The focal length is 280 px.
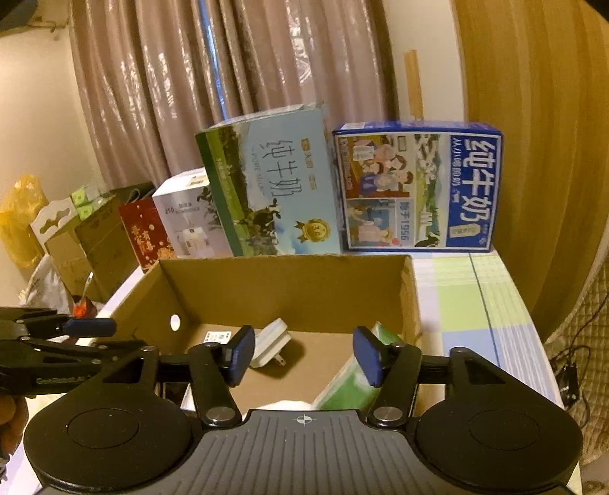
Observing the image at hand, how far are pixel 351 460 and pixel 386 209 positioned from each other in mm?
465

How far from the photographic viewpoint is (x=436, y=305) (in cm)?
39.0

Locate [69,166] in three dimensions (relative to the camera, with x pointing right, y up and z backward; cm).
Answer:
(-156.3, 63.7, -131.7)

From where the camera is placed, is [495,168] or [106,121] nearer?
[495,168]

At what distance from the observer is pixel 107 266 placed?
1.054 m

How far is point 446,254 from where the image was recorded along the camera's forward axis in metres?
0.481

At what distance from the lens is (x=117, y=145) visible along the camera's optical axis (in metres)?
1.429

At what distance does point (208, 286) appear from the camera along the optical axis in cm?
37.5

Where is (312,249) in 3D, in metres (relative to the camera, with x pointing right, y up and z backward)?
(0.013, 0.023, -0.506)

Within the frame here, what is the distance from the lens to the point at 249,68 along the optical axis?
1103 millimetres

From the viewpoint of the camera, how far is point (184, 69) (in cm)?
109.5

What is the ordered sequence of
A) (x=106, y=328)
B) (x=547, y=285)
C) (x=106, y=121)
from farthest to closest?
(x=106, y=121), (x=547, y=285), (x=106, y=328)

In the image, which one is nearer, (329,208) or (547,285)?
(329,208)

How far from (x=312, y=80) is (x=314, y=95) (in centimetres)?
7.2

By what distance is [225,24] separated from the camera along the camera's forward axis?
36.94 inches

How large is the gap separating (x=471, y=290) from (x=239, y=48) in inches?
53.02

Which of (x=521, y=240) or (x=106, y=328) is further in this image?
(x=521, y=240)

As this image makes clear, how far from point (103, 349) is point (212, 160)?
347 millimetres

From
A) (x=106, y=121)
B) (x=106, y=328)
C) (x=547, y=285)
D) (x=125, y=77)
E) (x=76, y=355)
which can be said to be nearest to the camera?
(x=76, y=355)

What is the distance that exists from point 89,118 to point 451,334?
84.29 inches

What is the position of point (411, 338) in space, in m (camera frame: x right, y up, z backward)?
(0.087, -0.062, -0.216)

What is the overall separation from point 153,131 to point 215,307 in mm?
1391

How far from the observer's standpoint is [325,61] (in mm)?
1053
